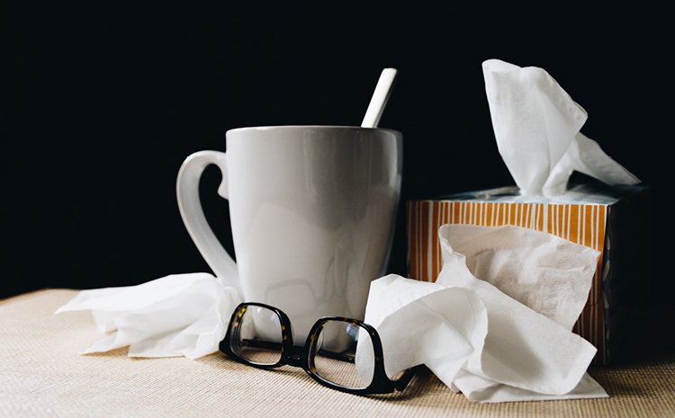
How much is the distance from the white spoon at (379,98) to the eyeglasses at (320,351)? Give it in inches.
6.4 in
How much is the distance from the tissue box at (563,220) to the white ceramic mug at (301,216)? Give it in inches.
5.7 in
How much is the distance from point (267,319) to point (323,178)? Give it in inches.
3.6 in
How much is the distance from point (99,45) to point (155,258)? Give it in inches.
7.3 in
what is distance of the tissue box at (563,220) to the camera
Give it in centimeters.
38.4 cm
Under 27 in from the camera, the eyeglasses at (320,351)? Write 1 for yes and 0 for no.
1
